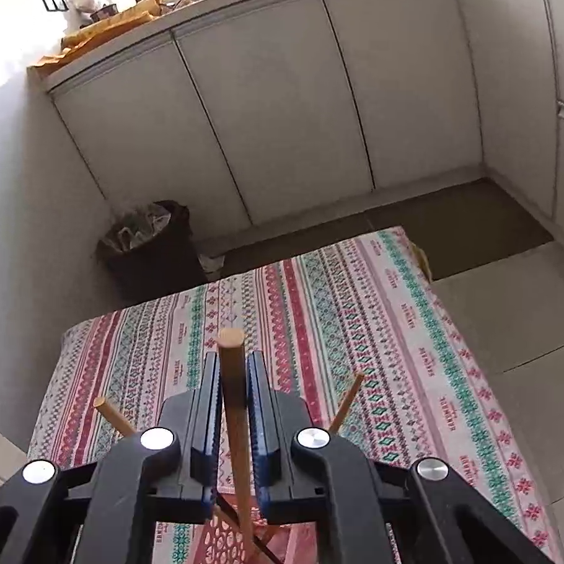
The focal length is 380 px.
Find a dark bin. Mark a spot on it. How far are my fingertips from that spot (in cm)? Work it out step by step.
Where the fingertips would meet: pixel (237, 377), depth ≈ 12.9 cm
Dark bin: pixel (163, 266), depth ≈ 98.6 cm
Ahead = object depth − fingertip depth = 98.6 − 12.9 = 85.7 cm
Right of the fingertips ≈ -18.5 cm
Down from the fingertips ≈ -5.2 cm
Total distance = √(ahead² + right² + down²) = √(85.7² + (-18.5)² + (-5.2)²) = 87.8 cm
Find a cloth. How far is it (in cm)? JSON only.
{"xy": [345, 307], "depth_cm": 49.1}
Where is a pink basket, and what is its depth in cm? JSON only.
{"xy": [217, 554], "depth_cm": 23.9}
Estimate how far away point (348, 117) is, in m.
0.979
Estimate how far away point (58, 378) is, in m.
0.573
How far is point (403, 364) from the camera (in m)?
0.394
